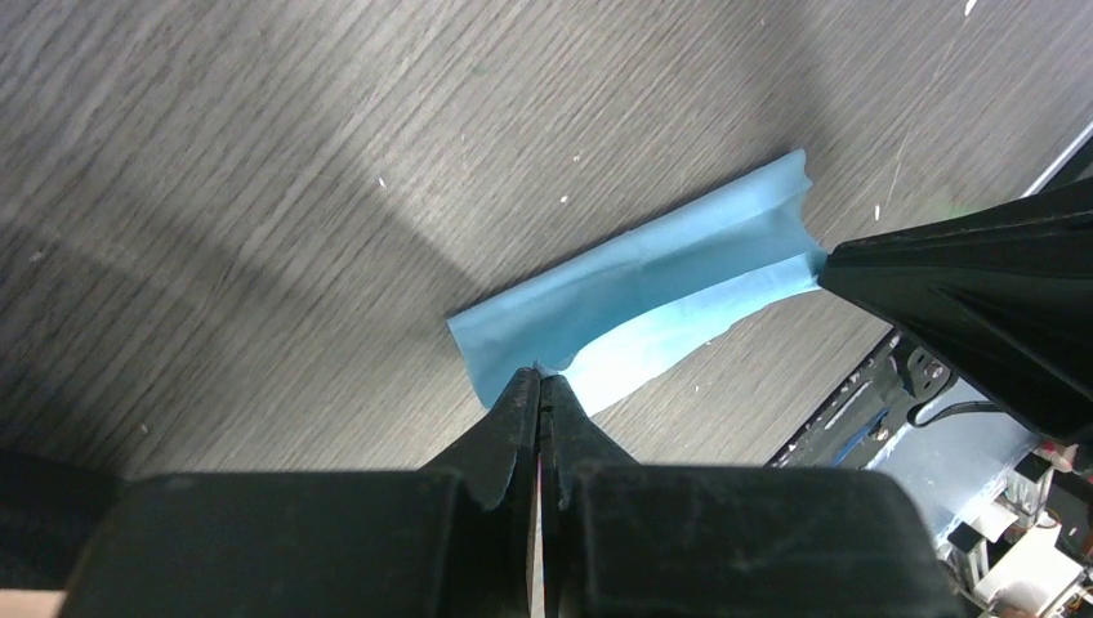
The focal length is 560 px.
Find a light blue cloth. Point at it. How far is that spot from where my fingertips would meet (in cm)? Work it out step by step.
Where the fingertips would meet: pixel (537, 379), depth ≈ 14.9 cm
Light blue cloth: pixel (605, 321), depth ≈ 17.5 cm
Ahead = object depth − fingertip depth = 17.5 − 14.9 = 2.6 cm
Right of the fingertips ≈ 2.1 cm
Down from the fingertips ≈ -1.5 cm
Total distance = √(ahead² + right² + down²) = √(2.6² + 2.1² + (-1.5)²) = 3.7 cm
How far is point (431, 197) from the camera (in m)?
0.14
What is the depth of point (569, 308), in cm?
17.2
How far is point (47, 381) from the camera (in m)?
0.12
